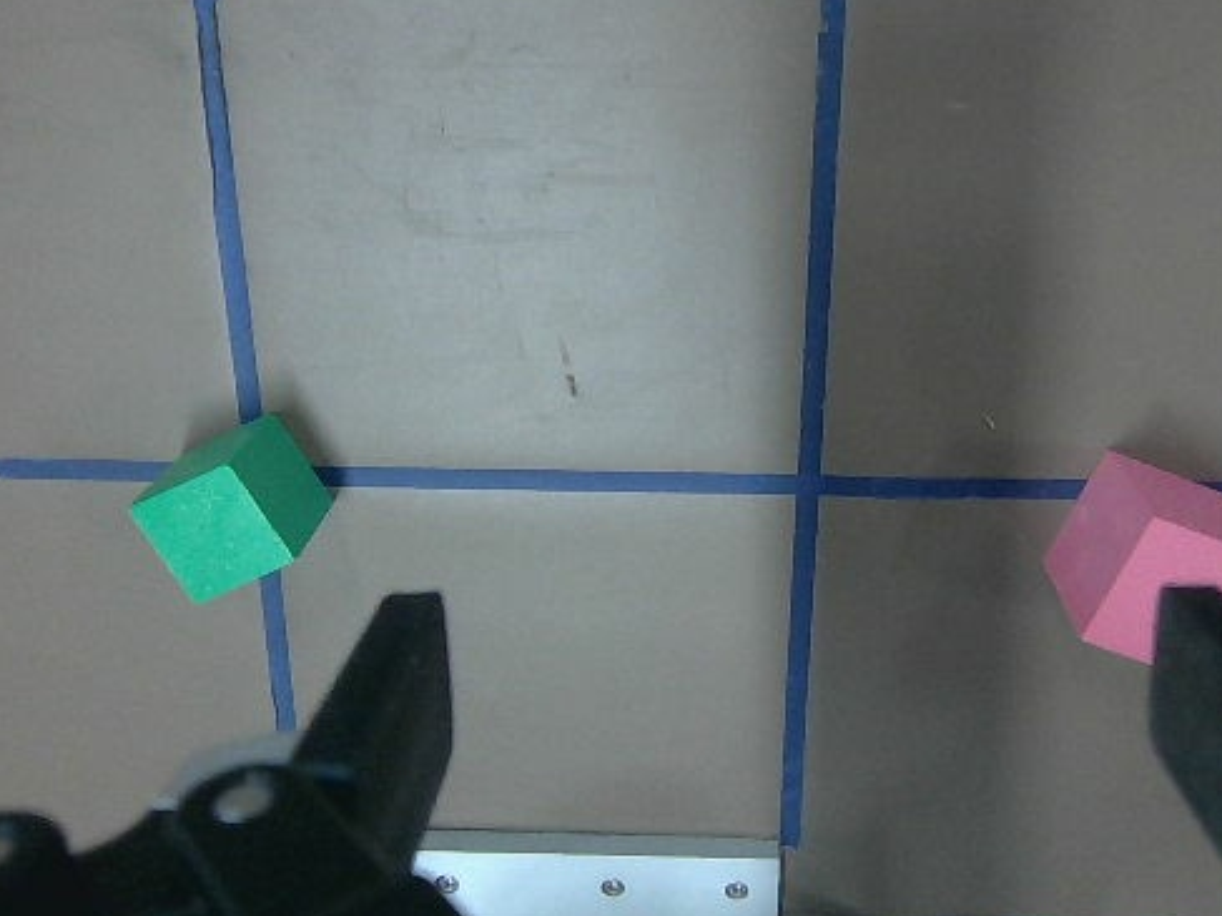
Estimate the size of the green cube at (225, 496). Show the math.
True span ≈ 6.0 cm
Edge pixels: (194, 450), (274, 569)
Apparent span = √((274 - 194)² + (569 - 450)²) = 143 px
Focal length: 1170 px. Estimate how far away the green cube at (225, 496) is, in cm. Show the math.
Distance = focal length · true span / apparent span = 1170 · 6.0 / 143 = 49.1 cm
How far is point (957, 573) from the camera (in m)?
0.520
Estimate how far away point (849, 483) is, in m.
0.506
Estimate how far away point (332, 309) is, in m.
0.483
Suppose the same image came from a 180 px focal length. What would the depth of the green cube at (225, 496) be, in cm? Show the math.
Distance = focal length · true span / apparent span = 180 · 6.0 / 143 = 7.6 cm
